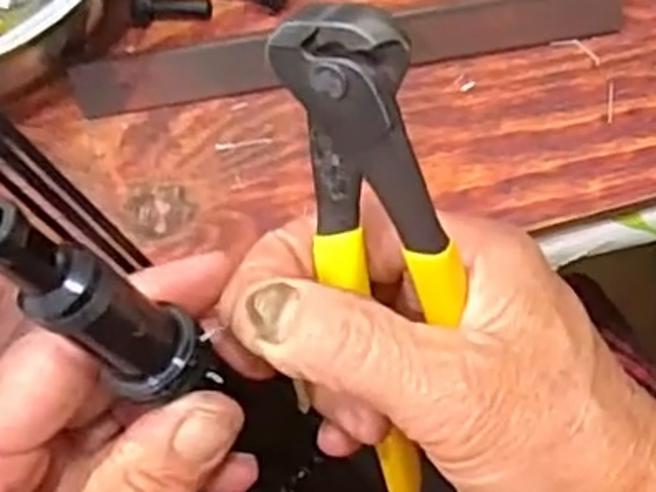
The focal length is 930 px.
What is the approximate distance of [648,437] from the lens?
0.745ft

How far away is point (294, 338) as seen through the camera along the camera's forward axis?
0.233 metres

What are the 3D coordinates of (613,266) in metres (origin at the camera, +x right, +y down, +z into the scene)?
(0.324, 0.024, 1.017)

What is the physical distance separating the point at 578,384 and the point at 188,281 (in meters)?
0.102

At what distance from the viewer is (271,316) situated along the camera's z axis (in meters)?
0.235

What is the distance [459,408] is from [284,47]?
9.1 cm

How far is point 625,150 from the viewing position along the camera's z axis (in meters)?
0.415

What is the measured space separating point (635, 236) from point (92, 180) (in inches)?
10.30

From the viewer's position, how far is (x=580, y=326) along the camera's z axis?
234mm

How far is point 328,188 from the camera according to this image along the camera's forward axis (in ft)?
0.774

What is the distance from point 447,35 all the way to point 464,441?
0.908 feet

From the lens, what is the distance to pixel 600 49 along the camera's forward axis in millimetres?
439

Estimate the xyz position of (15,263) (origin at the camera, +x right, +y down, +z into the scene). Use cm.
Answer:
(-5.7, 0.3, 19.3)

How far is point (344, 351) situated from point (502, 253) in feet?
0.163

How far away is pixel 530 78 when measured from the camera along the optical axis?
443mm

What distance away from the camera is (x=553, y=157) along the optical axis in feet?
1.392

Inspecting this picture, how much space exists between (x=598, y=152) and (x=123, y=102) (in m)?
0.233

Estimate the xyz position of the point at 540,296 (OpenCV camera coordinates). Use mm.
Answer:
(55, 13, 235)

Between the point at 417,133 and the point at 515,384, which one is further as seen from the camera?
the point at 417,133
